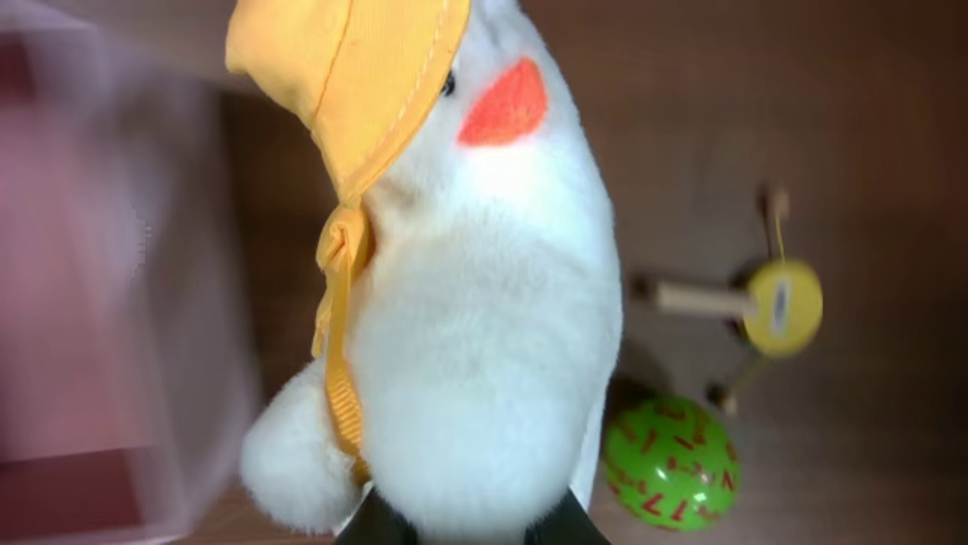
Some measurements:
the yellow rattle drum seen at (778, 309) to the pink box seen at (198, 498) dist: 30.2cm
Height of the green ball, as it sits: 6.9cm
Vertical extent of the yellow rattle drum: 1.7cm
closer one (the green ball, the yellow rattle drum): the green ball
